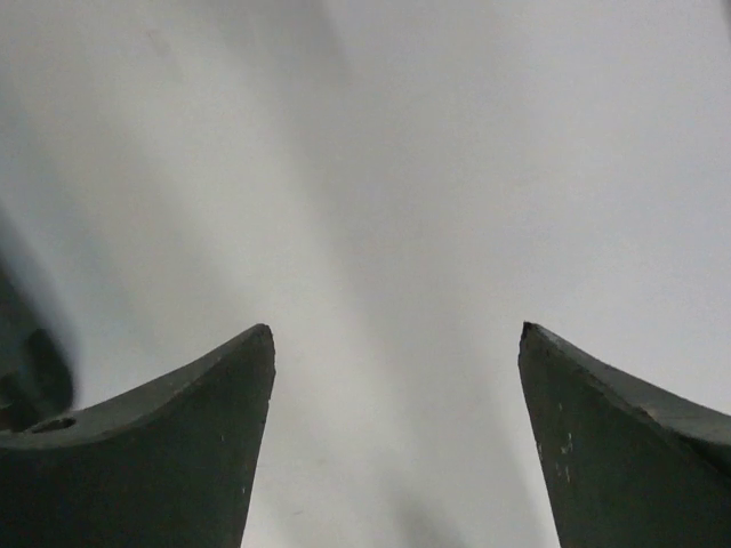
In this photo, of the surface at (255,357) and the surface at (147,223), the more distant one is the surface at (147,223).
The actual distance between the surface at (255,357) and the surface at (63,115) is close to 17 cm.
The distance of the surface at (342,430) from the surface at (402,147) is about 15 cm.
Between the surface at (83,497) and the surface at (472,307), the one that comes first in depth is the surface at (83,497).
